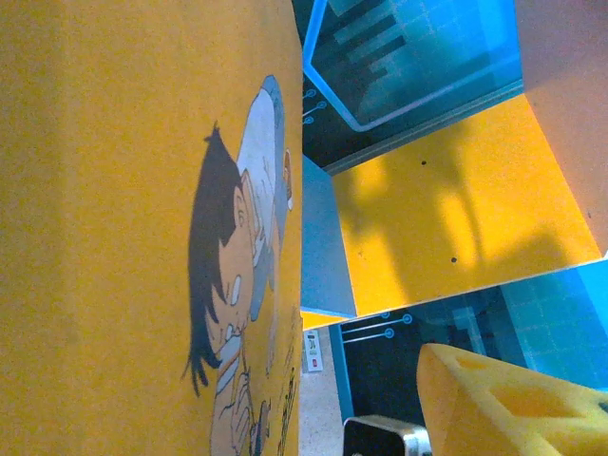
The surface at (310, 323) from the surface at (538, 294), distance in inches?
~14.7 inches

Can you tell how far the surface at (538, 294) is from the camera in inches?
~22.7 inches

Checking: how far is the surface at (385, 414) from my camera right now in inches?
~25.4 inches

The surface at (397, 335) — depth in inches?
~26.6 inches

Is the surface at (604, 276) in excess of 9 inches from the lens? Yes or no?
Yes

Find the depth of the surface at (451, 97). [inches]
~27.0 inches

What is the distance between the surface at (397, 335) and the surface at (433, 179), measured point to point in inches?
~13.5 inches

